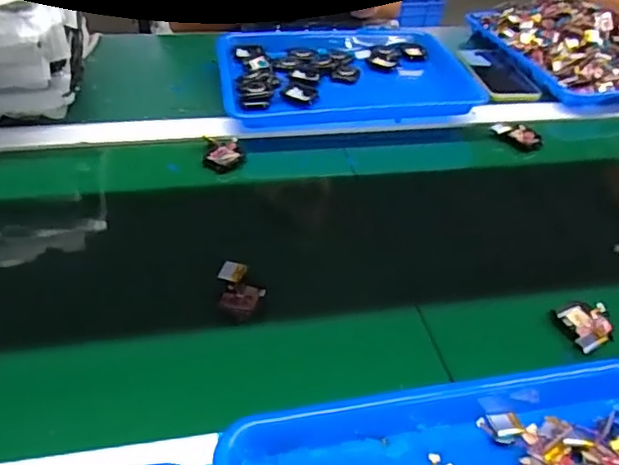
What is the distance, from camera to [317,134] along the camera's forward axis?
0.719 metres

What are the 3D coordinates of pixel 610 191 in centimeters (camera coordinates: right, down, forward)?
(64.3, -8.8, 126.3)

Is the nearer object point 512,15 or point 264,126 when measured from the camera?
point 264,126

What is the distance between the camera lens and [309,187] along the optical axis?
119.5 centimetres

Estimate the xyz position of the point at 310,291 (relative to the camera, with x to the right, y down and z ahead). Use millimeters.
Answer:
(3, 127, 1283)

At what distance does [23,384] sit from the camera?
2.769 feet

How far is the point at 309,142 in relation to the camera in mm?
712

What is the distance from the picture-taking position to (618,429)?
1.401ft

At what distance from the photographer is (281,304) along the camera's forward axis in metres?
1.243

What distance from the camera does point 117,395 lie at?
89.5 cm

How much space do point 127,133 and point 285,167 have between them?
0.616 ft

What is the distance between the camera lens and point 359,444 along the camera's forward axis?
0.407 m

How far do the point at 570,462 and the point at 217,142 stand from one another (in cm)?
47.8

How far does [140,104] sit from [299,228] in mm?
507

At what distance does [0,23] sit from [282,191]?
0.656 meters

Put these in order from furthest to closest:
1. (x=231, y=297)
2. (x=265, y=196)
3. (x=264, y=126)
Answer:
(x=265, y=196), (x=264, y=126), (x=231, y=297)

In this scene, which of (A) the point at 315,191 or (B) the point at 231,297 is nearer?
(B) the point at 231,297

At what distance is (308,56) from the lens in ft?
2.723

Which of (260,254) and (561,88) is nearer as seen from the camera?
(561,88)

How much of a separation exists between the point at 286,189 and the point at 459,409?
2.609 feet

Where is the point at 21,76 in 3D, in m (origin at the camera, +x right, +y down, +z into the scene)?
(-0.311, -0.169, 0.640)

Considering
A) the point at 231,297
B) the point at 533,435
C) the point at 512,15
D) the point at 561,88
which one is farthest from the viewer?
the point at 512,15

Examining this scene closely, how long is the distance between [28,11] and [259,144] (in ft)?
0.903
